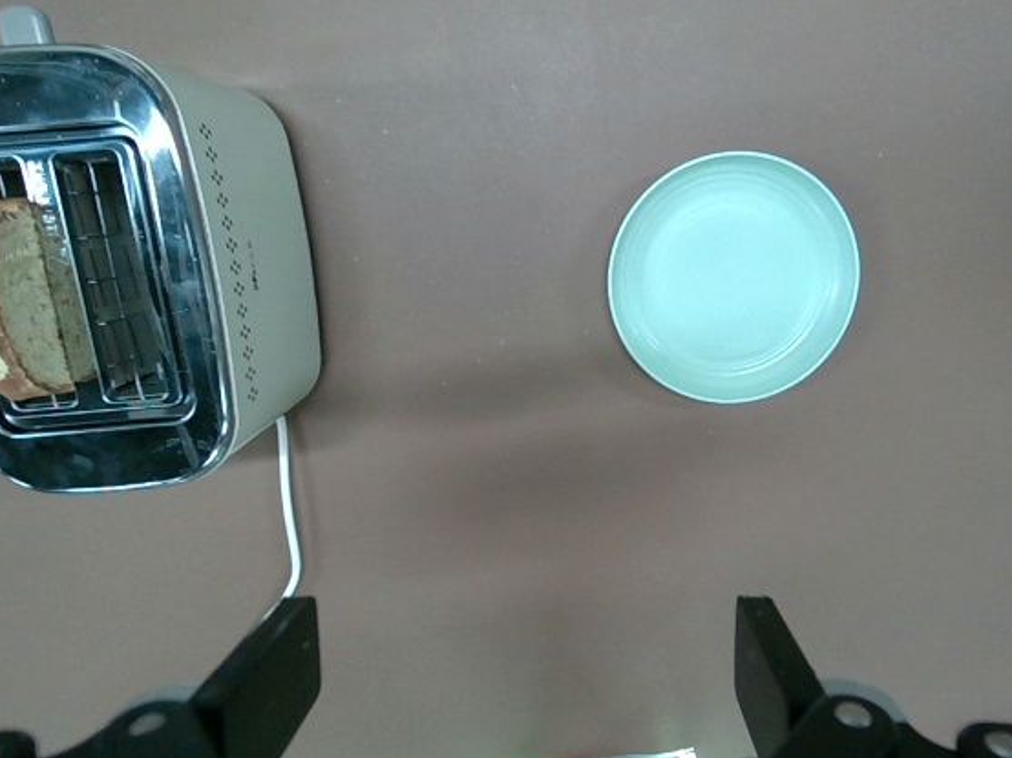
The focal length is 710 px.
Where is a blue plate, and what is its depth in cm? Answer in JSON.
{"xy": [737, 262], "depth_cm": 57.2}
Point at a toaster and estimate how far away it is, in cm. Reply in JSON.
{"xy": [156, 172], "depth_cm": 37.8}
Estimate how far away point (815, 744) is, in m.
0.097
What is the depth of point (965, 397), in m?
0.605
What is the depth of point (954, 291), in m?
0.586
